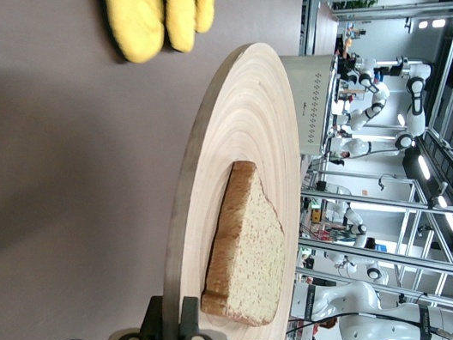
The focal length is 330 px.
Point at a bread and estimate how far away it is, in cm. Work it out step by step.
Pixel: (241, 293)
Edges: (235, 320), (262, 189)
Size in pixels = sqrt((262 - 235)^2 + (320 - 189)^2) = 134 px
Physical size ≈ 10.4 cm
Depth = focal length * physical size / size in pixels = 330 * 10.4 / 134 = 25.6 cm
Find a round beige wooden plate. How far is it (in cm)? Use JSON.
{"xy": [245, 121], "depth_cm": 23.8}
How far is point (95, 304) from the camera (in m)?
0.346
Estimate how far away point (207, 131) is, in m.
0.152
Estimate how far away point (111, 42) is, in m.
0.313
